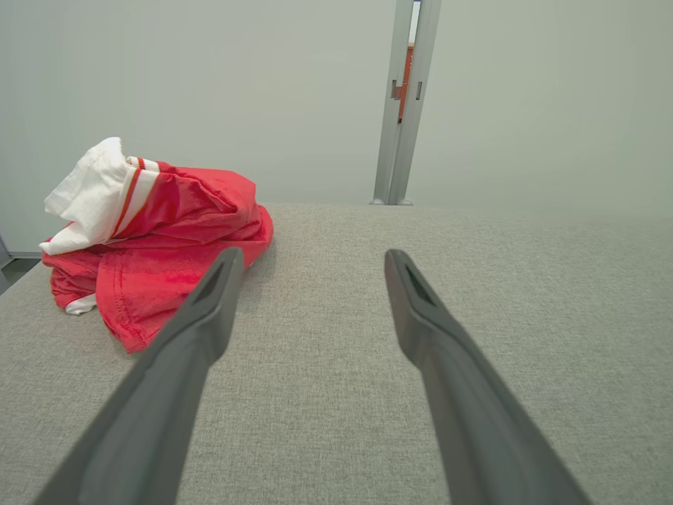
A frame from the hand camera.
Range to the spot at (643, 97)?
74.2 centimetres

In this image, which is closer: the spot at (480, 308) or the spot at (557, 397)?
the spot at (557, 397)

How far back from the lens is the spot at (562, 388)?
25.0 centimetres

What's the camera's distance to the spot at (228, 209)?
23.6 centimetres

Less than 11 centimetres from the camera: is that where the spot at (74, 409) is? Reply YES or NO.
NO

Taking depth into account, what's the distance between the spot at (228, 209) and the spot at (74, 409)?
16.7 centimetres

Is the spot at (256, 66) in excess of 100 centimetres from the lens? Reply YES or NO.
NO

